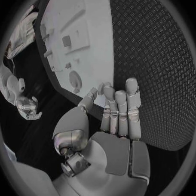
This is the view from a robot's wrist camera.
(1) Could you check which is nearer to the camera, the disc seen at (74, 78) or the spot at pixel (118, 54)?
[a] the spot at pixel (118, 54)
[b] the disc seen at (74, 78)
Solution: [a] the spot at pixel (118, 54)
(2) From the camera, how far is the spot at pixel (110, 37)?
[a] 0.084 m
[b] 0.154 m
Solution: [a] 0.084 m
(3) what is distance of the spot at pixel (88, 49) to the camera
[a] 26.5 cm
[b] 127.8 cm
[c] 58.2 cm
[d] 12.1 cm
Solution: [d] 12.1 cm
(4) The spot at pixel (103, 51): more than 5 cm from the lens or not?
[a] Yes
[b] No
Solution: [a] Yes
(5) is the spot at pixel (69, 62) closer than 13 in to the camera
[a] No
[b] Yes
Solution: [b] Yes
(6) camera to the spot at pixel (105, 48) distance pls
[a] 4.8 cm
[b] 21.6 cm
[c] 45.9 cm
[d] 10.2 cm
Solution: [d] 10.2 cm
